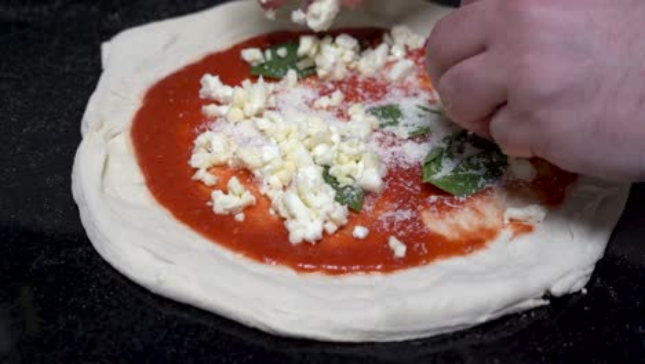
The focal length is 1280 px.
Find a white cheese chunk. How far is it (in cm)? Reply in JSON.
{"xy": [232, 199], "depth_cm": 60.4}
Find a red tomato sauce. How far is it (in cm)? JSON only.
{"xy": [263, 228], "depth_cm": 60.0}
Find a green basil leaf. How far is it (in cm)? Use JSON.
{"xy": [463, 164], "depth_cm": 62.7}
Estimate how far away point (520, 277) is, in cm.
58.0
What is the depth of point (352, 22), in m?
0.734
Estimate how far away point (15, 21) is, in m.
0.768
